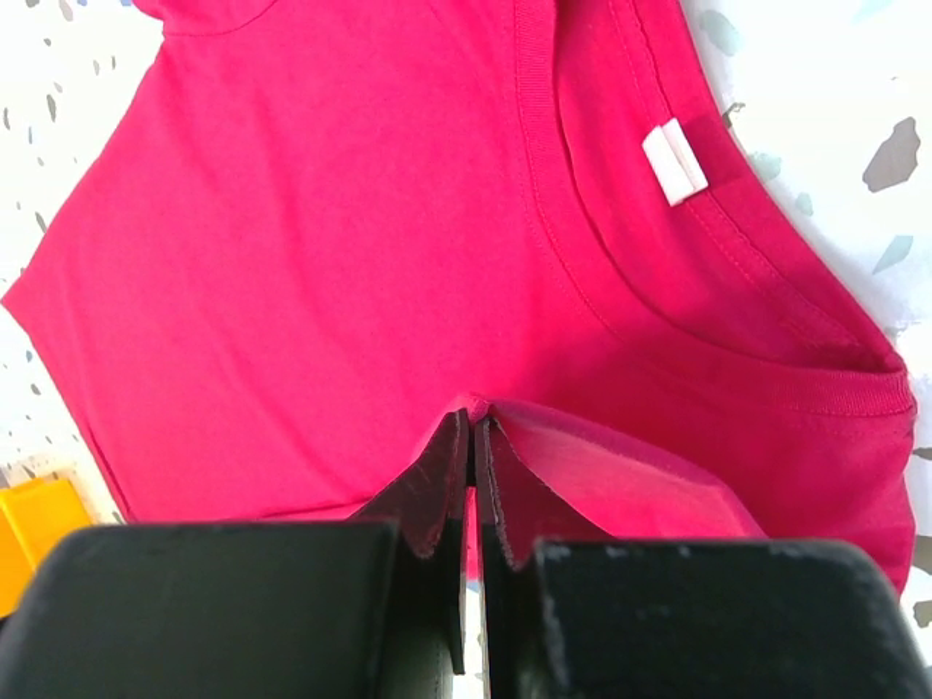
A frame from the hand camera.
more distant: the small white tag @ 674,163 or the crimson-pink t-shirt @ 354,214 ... crimson-pink t-shirt
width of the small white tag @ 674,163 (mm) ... 15
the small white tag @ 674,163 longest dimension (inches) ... 1
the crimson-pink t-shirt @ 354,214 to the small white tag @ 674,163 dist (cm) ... 17
